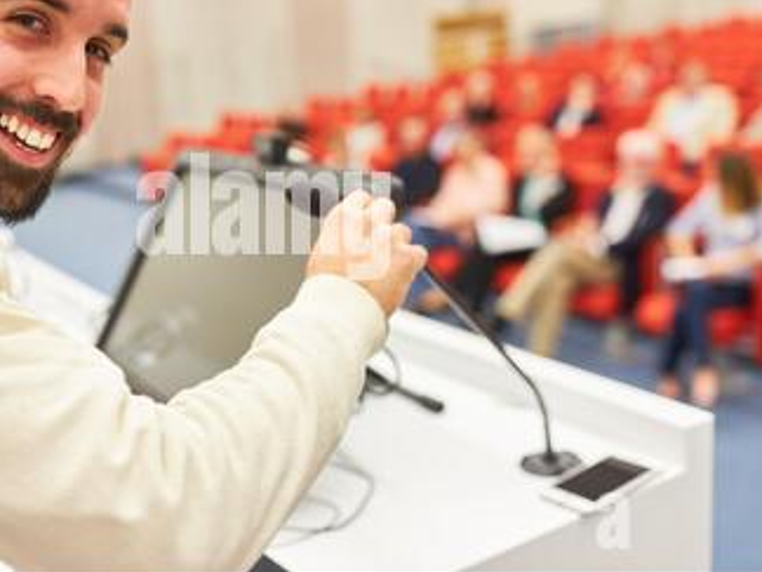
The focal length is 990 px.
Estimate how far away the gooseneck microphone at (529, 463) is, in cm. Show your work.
Opposite edges: (427, 267), (548, 477)
Actual size parallel to the image plane ≈ 39.9 cm
Size in pixels = √((548 − 427)² + (477 − 267)²) = 242 px
Distance = focal length × actual size / size in pixels = 990 × 39.9 / 242 = 163.2 cm
